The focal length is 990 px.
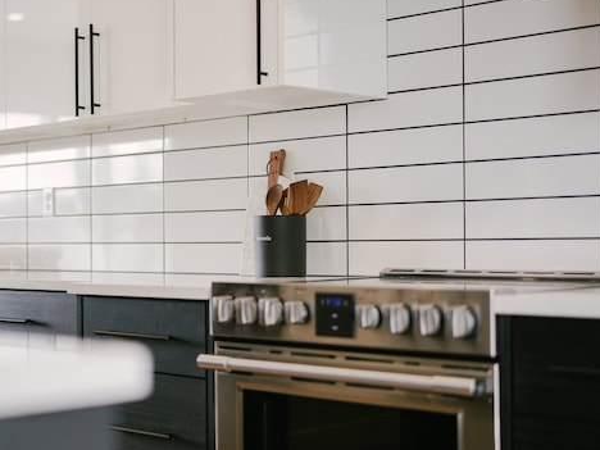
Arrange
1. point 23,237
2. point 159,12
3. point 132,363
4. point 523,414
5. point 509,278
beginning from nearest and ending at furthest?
point 132,363 → point 523,414 → point 509,278 → point 159,12 → point 23,237

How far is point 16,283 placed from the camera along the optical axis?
3.02 metres

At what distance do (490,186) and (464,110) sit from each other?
223 millimetres

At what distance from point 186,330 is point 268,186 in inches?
24.8

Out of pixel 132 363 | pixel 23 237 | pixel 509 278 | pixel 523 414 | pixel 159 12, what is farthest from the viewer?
pixel 23 237

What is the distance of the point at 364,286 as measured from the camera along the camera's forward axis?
2.17 metres

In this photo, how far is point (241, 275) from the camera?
9.60 ft

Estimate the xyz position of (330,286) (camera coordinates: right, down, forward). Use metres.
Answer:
(0.07, 0.14, 2.23)

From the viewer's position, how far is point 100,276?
3.21 m

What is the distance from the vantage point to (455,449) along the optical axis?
2069 millimetres

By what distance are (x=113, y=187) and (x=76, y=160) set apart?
234 millimetres

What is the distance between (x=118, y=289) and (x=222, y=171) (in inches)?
27.1

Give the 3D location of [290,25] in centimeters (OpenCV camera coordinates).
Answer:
(-3, -53, 263)

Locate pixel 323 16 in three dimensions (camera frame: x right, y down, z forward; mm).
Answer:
(64, -567, 2699)

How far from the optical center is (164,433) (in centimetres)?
261

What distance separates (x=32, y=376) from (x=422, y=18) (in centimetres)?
212

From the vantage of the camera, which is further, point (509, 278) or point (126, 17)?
point (126, 17)

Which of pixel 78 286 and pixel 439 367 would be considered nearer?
pixel 439 367

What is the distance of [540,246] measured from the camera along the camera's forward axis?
8.50 feet

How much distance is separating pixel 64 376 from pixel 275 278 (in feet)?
5.40

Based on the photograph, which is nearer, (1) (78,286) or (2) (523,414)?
(2) (523,414)

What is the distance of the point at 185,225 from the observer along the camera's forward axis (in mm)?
3349

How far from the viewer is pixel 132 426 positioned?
2693mm
